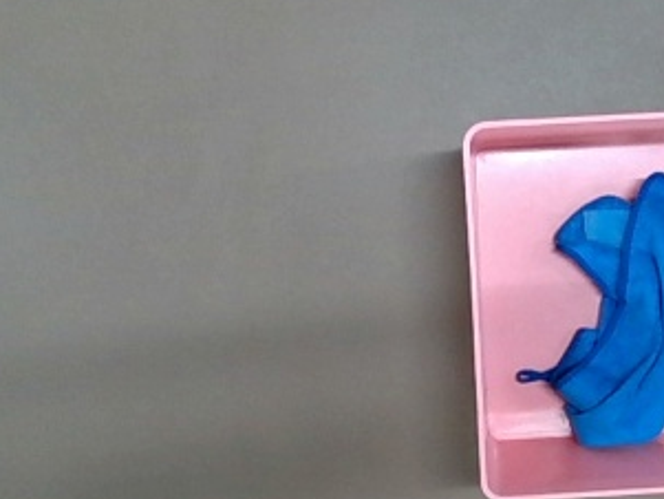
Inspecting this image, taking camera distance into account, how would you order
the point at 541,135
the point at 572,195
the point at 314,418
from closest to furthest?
the point at 541,135, the point at 572,195, the point at 314,418

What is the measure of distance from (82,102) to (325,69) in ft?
0.578

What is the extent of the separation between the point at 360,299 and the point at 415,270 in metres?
0.046

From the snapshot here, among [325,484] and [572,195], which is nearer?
[572,195]

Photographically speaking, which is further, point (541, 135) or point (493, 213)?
point (493, 213)

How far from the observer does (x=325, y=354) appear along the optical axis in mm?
637

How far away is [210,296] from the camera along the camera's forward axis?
0.644m

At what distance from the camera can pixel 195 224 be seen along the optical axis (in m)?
0.641

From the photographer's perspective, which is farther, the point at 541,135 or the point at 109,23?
the point at 109,23

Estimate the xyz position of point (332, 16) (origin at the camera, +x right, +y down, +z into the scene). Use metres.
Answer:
(0.002, -0.162, 0.615)

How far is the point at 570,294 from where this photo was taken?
610mm

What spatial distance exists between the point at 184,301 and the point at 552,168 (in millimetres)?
286

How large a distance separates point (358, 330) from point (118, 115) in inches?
9.09

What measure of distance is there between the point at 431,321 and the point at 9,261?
31.5cm

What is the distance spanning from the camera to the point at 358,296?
630mm

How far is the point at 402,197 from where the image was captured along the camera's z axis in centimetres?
62.0

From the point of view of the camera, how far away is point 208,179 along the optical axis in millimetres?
637

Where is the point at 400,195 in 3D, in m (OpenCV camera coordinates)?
(0.050, -0.038, 0.620)

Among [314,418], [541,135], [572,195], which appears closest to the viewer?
[541,135]

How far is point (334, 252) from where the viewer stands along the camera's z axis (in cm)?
63.0

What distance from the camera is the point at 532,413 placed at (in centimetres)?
62.2

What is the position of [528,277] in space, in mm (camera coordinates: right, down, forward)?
(143, 20, 613)
